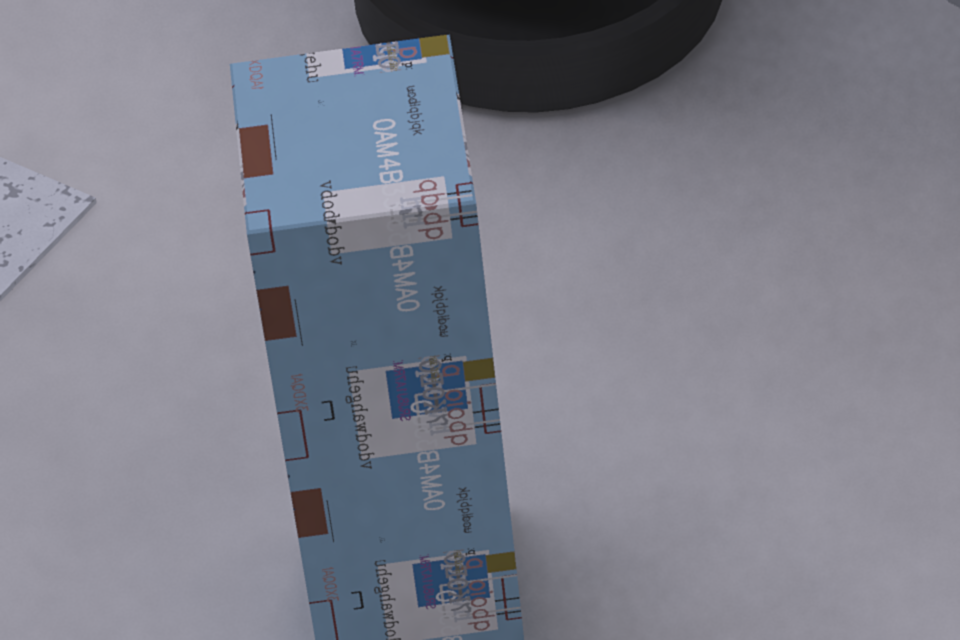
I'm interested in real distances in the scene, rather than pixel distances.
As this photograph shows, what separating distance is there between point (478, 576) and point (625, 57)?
10.72 inches

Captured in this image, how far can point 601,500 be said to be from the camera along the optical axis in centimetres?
131.6

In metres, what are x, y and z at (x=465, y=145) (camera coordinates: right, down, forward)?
(-0.004, -0.050, 1.134)

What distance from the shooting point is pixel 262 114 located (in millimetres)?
1149

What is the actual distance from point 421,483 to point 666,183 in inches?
10.03

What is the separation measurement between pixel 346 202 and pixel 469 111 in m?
0.34

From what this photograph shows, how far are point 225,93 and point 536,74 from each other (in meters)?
0.12

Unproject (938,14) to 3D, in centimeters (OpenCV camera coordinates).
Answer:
(16.9, -11.2, 146.9)

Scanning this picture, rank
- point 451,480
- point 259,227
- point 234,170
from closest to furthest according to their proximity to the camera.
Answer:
1. point 259,227
2. point 451,480
3. point 234,170

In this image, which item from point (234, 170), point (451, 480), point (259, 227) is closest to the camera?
point (259, 227)

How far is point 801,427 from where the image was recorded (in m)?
1.33

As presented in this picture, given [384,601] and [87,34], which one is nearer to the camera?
[384,601]

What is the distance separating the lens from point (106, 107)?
1469mm

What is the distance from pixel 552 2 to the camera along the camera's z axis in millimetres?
1437

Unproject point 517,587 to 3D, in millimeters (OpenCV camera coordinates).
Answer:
(12, 83, 1237)

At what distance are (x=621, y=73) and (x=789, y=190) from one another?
78 millimetres

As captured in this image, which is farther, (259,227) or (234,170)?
(234,170)

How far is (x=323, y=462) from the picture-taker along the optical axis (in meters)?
1.19

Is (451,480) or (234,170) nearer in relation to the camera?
(451,480)

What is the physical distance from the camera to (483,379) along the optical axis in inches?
46.02

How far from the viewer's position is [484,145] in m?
1.44

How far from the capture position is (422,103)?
114.7cm

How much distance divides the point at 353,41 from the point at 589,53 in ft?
0.34
